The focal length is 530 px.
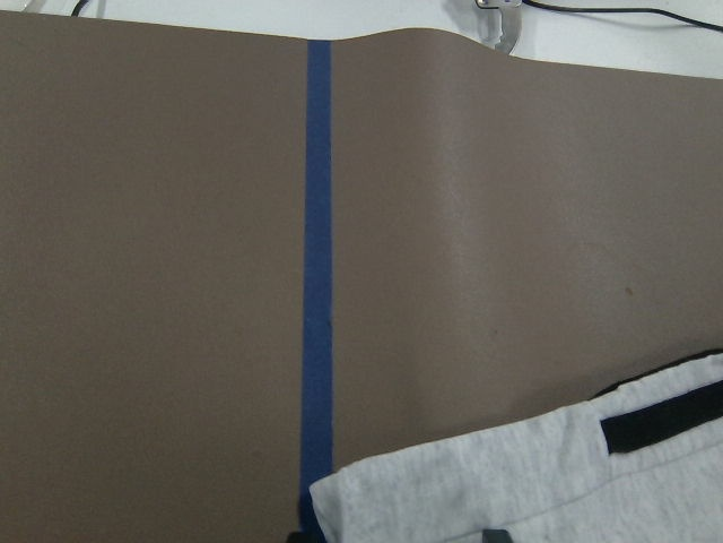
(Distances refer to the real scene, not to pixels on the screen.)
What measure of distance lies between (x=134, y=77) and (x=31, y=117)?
0.137 ft

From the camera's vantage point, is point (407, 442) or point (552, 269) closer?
point (407, 442)

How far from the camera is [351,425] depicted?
17.0cm

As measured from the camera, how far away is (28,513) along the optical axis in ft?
0.486

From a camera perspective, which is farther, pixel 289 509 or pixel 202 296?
pixel 202 296

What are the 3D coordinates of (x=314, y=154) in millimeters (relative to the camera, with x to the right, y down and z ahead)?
(-19, -48, 211)

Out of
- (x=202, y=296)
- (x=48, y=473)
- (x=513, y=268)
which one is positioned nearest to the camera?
(x=48, y=473)

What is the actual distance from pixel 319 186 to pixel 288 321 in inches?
2.23

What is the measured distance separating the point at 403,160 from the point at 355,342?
8.1 cm

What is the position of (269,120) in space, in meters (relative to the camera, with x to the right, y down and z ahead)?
(-0.038, -0.063, 0.215)

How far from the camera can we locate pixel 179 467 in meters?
0.159

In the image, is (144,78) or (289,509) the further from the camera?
(144,78)

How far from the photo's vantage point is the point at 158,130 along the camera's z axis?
0.675ft

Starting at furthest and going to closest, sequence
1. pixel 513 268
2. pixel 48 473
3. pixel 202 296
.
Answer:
1. pixel 513 268
2. pixel 202 296
3. pixel 48 473

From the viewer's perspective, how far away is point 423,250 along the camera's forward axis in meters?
0.200

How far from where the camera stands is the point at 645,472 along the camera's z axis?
174 millimetres

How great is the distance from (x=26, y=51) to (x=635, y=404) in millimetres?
268

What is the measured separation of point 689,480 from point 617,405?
0.035 m

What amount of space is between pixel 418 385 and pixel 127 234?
0.115m

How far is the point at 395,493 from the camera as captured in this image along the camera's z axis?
0.501ft

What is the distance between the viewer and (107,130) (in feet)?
0.664

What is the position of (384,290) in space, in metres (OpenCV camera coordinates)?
(0.008, 0.006, 0.191)

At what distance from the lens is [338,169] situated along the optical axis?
210mm
